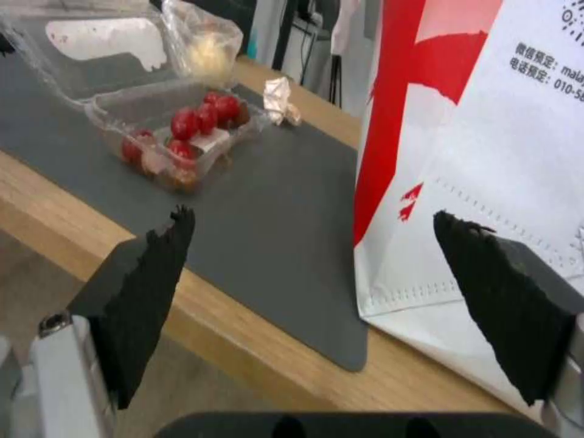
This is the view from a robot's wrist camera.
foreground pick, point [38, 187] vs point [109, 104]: point [38, 187]
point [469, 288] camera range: 105 millimetres
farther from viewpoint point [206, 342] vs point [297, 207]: point [297, 207]
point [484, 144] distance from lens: 179 millimetres
